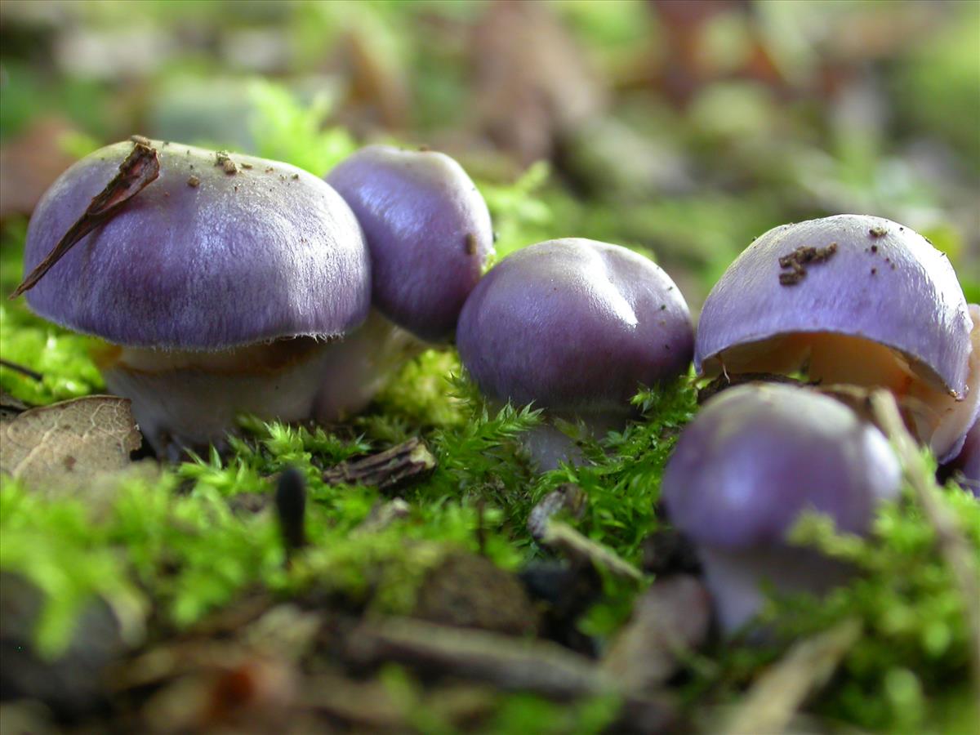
From the purple mushroom near <210, 288> to the decaying wood piece near <385, 466> it is 30 millimeters.
The distance between the lens and the small stick near <102, 207> is 155 millimeters.
The range from the camera to the twig near <478, 657> is 121 millimeters.
